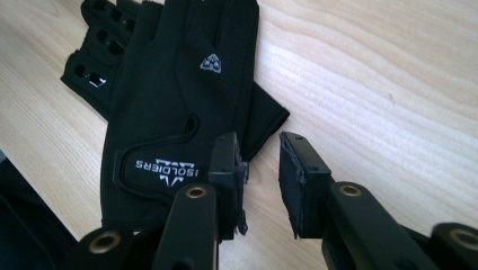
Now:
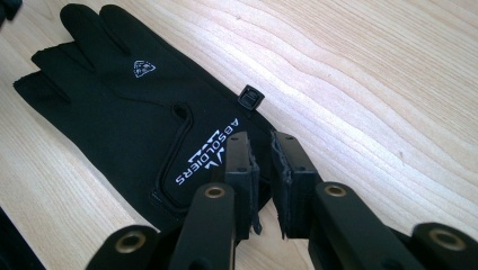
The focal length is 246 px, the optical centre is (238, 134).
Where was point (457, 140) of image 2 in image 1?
[448, 76]
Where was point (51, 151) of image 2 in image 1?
[64, 129]
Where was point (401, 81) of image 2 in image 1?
[387, 27]
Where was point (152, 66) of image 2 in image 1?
moved
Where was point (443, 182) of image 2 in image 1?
[436, 118]
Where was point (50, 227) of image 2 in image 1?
[67, 194]
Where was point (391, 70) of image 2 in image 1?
[376, 18]
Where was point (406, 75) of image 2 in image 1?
[391, 21]
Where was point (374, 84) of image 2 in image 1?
[360, 34]
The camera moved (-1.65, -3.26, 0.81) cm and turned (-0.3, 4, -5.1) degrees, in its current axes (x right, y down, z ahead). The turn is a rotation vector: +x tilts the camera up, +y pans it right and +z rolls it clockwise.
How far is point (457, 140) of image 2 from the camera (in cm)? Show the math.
Match in image 1: (448, 76)
Lens distortion: small
Corrected for the turn = (448, 76) rotated by (0.3, -4, 5.1) degrees = (424, 95)
Parallax in y = 95 - 140 = -45 px
Pixels from centre = 95 - 134 = -39 px
Depth = (focal length · move down - pixels from centre · move ahead) / parallax = (246 · (-3.26) - (-39) · 0.81) / (-45) = (-801.96 - (-31.59)) / (-45) = -770.37 / (-45) = 17.1 cm
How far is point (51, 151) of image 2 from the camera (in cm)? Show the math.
Match in image 1: (64, 129)
Lens distortion: small
Corrected for the turn = (64, 129) rotated by (0.3, -4, 5.1) degrees = (38, 110)
Parallax in y = 110 - 151 = -41 px
Pixels from centre = 110 - 134 = -24 px
Depth = (focal length · move down - pixels from centre · move ahead) / parallax = (246 · (-3.26) - (-24) · 0.81) / (-41) = (-801.96 - (-19.44)) / (-41) = -782.52 / (-41) = 19.1 cm
